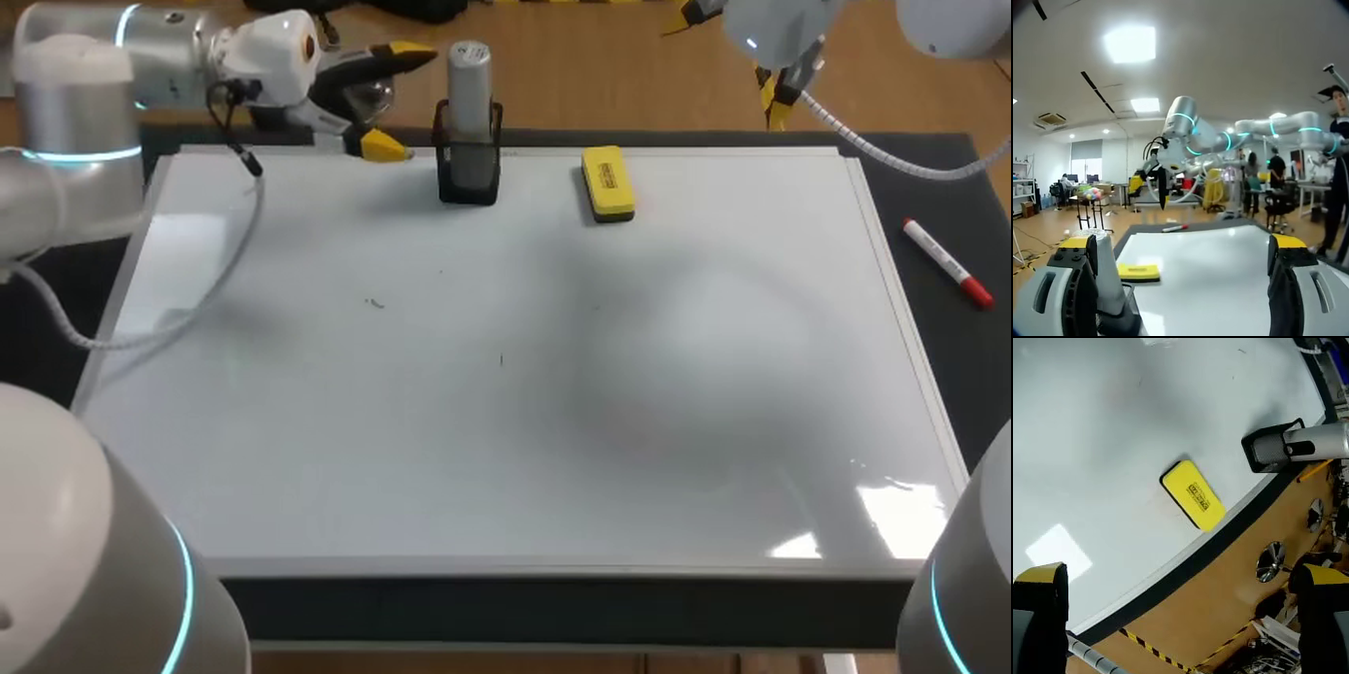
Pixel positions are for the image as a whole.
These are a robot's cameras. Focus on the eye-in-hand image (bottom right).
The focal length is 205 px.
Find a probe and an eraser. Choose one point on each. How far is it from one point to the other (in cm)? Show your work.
Probe: at (1308, 443), depth ~ 24.4 cm
Eraser: at (1192, 494), depth ~ 29.2 cm
Offset in the image plane ~ 17.6 cm
Depth offset = 29.2 - 24.4 = 4.8 cm
Straight-line distance = sqrt(offset in the image plane**2 + depth offset**2) = sqrt(17.6**2 + 4.8**2) = 18.2 cm
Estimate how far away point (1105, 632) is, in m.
0.258
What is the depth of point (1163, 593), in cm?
30.3
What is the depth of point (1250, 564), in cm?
144.4
